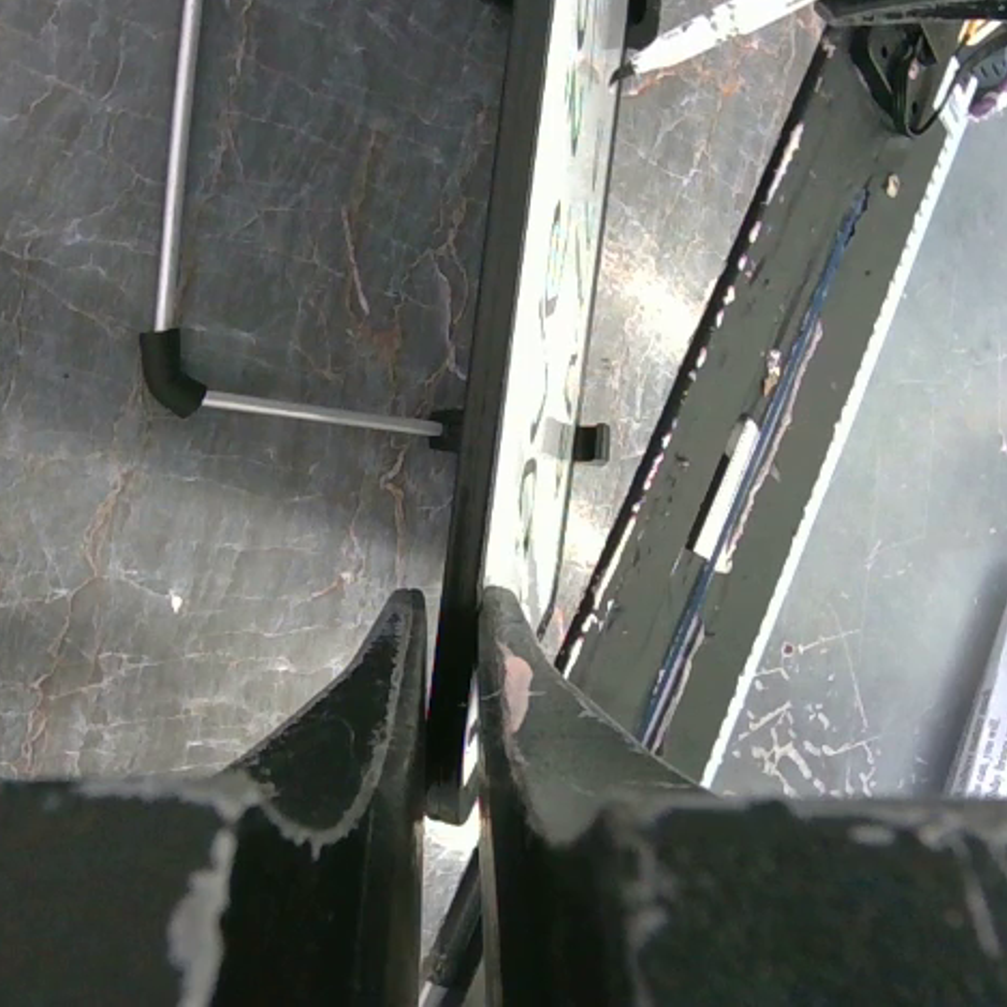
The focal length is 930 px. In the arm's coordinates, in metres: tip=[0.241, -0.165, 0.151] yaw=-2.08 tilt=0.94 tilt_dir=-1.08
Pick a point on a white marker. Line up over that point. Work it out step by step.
White marker: pixel (673, 50)
Going straight down, the gripper lands at: (156, 505)
Offset right in the picture ≈ 0.111 m
Offset up in the picture ≈ 0.121 m
Picture right, in the arm's axes = (cos(yaw), sin(yaw)) = (cos(-2.08), sin(-2.08)) = (-0.487, -0.873)
Picture up, in the arm's axes = (-sin(yaw), cos(yaw)) = (0.873, -0.487)
Move = offset right · picture right + offset up · picture up = 0.111 · (-0.487, -0.873) + 0.121 · (0.873, -0.487) = (0.052, -0.156) m
New position = tip + move = (0.241, -0.165) + (0.052, -0.156) = (0.293, -0.321) m
Distance to move = √(0.052² + (-0.156)²) = 0.164 m
Lined up already (within 0.02 m)? 0.164 ≥ 0.02, so no
